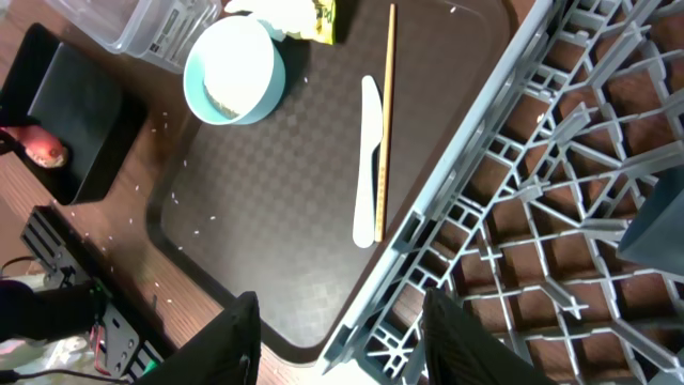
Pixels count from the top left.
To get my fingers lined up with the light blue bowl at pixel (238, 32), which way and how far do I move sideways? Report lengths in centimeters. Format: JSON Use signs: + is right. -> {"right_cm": -11.3}
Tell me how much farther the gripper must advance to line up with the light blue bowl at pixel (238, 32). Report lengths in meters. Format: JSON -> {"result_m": 0.347}
